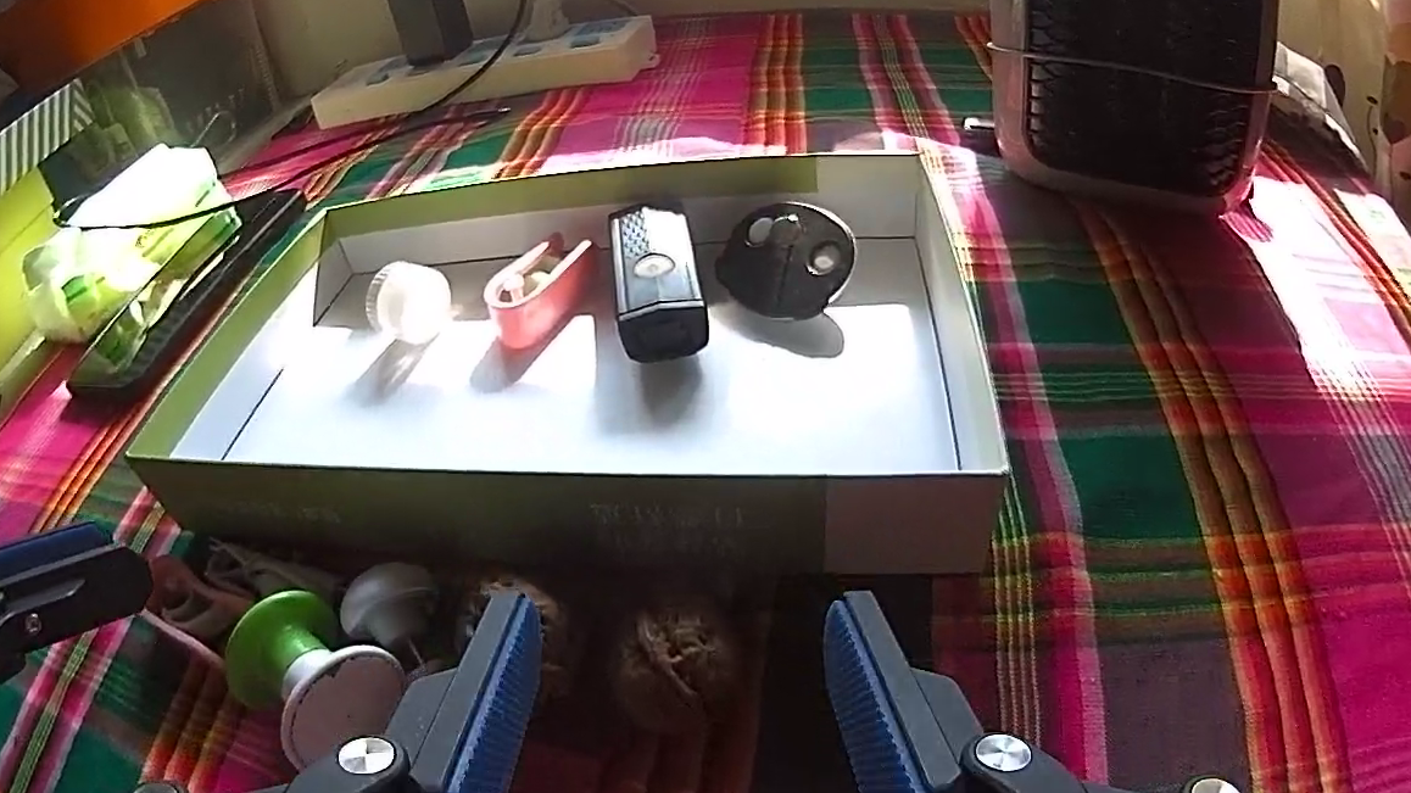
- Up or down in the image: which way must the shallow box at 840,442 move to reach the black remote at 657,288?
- up
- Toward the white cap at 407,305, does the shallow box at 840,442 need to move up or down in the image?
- up
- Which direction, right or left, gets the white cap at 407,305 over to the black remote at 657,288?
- right
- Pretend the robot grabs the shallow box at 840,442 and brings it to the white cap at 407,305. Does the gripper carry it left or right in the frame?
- left
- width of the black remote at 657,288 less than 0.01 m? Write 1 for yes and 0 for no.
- 0
